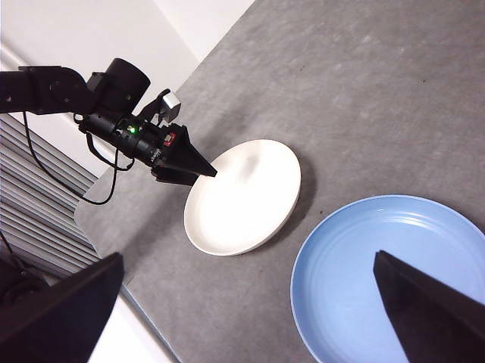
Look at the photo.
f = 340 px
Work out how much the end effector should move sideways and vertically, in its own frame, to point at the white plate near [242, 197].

left 0.9 centimetres, down 14.1 centimetres

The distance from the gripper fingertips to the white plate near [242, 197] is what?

40.1 centimetres

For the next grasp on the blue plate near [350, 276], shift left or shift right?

right

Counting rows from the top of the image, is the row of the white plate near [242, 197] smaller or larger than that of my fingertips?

smaller

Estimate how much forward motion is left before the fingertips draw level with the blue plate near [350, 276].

20.3 centimetres

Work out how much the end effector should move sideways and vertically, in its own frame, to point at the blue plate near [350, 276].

right 10.9 centimetres, down 15.8 centimetres

